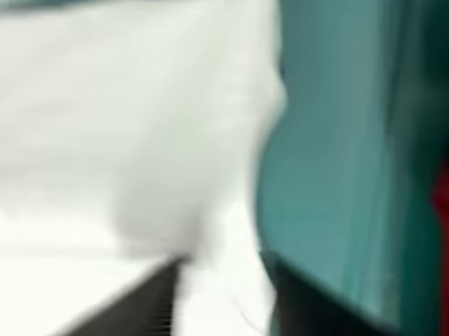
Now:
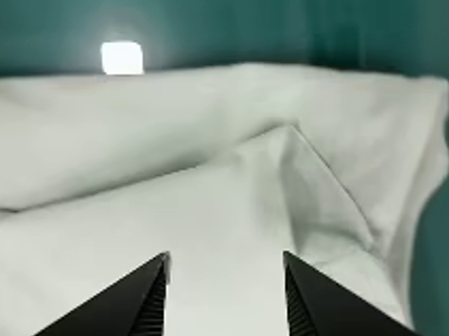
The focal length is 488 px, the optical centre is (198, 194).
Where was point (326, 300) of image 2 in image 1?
on the gripper
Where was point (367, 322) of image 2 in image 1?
on the gripper
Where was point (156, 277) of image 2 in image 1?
on the gripper
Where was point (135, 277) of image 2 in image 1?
on the gripper
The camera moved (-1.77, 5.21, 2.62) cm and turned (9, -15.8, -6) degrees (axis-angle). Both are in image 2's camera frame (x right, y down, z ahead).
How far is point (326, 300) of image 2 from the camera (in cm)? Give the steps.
Match in image 1: it moves with the camera, so can't triangulate
Depth by eye ≈ 13.4 cm
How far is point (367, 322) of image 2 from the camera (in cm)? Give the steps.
Match in image 1: it moves with the camera, so can't triangulate
Depth by eye ≈ 11.8 cm
